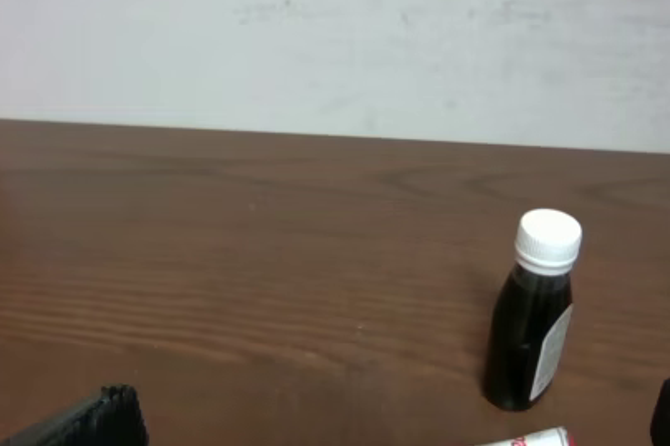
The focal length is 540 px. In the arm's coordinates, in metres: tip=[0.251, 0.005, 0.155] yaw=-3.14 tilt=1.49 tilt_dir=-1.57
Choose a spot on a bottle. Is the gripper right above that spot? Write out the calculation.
Bottle: pixel (534, 305)
Where the gripper would land: below the image
Offset right in the image ≈ 0.078 m
Offset up in the image ≈ 0.144 m
Image right, in the arm's axes = (cos(yaw), sin(yaw)) = (cos(-3.14), sin(-3.14)) = (-1.000, -0.002)
Image up, in the arm's axes = (-sin(yaw), cos(yaw)) = (0.002, -1.000)
Move = offset right × image right + offset up × image up = 0.078 × (-1.000, -0.002) + 0.144 × (0.002, -1.000) = (-0.078, -0.144) m
Target = tip + move = (0.251, 0.005) + (-0.078, -0.144) = (0.173, -0.139) m
Distance to move = √((-0.078)² + (-0.144)²) = 0.164 m
Lined up (within 0.02 m)? 0.164 ≥ 0.02, so no
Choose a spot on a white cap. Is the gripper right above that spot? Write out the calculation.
White cap: pixel (549, 231)
Where the gripper would land: below the image
Offset right in the image ≈ 0.080 m
Offset up in the image ≈ 0.153 m
Image right, in the arm's axes = (cos(yaw), sin(yaw)) = (cos(-3.14), sin(-3.14)) = (-1.000, -0.002)
Image up, in the arm's axes = (-sin(yaw), cos(yaw)) = (0.002, -1.000)
Move = offset right × image right + offset up × image up = 0.080 × (-1.000, -0.002) + 0.153 × (0.002, -1.000) = (-0.080, -0.153) m
Target = tip + move = (0.251, 0.005) + (-0.080, -0.153) = (0.171, -0.148) m
Distance to move = √((-0.080)² + (-0.153)²) = 0.173 m
Lined up (within 0.02 m)? 0.173 ≥ 0.02, so no
